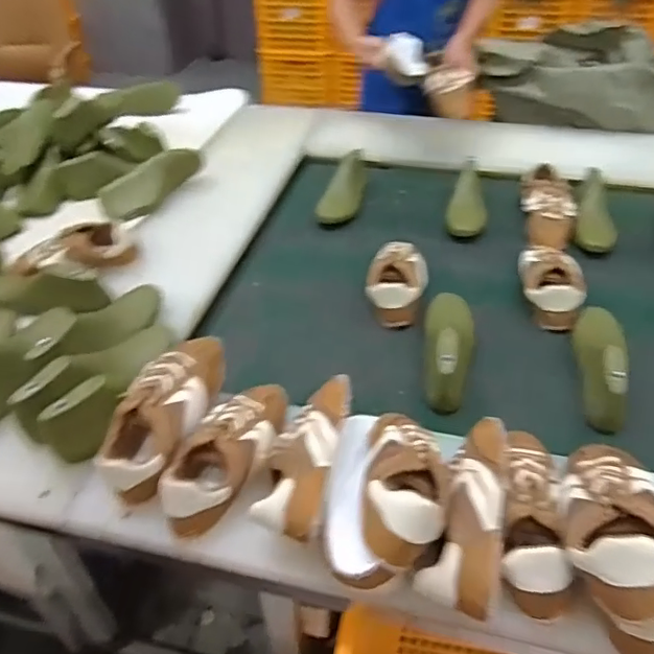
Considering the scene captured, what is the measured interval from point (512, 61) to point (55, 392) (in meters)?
1.377

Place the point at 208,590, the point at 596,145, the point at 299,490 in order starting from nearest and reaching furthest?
the point at 299,490 < the point at 208,590 < the point at 596,145

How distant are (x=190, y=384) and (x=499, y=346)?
53.3 centimetres

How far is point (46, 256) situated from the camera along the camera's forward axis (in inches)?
41.94

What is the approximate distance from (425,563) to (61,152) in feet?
4.077

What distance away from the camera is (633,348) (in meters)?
1.086

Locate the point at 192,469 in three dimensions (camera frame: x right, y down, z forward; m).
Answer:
(-0.165, 0.175, 0.719)

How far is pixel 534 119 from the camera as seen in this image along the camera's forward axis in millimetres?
1733

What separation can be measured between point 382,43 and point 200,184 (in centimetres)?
54.0

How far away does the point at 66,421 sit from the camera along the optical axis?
0.763m

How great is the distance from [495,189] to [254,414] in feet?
2.760

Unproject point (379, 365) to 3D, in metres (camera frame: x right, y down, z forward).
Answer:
(0.090, 0.065, 1.000)

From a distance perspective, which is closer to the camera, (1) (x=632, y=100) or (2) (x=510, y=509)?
(2) (x=510, y=509)

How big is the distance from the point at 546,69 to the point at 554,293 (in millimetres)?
813

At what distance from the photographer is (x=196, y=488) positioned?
26.64 inches

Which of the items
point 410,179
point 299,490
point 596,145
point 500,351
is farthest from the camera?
point 596,145

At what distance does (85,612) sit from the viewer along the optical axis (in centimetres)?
109.1

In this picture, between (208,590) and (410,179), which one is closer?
(208,590)

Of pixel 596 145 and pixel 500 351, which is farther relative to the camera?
pixel 596 145

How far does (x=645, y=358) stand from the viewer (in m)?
1.074

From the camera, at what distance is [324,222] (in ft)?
4.312

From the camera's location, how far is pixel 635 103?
150.5cm

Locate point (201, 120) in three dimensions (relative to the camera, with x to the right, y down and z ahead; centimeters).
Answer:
(-38.0, -62.3, 177.1)
